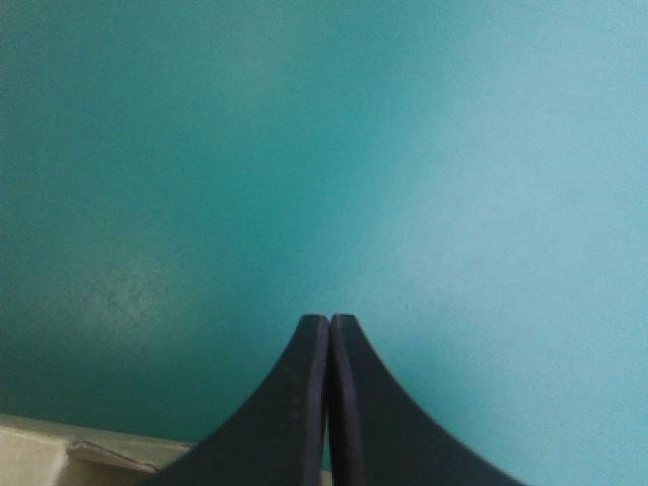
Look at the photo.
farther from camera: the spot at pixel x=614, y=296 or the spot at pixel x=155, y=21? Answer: The spot at pixel x=155, y=21.
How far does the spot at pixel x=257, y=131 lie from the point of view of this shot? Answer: 12.9 inches.
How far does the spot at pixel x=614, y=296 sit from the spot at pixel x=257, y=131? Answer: 8.9 inches.
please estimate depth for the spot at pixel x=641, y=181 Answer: 10.6 inches.
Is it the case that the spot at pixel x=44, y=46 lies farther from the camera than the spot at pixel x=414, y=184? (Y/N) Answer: Y.
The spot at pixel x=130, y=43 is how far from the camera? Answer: 14.2 inches.
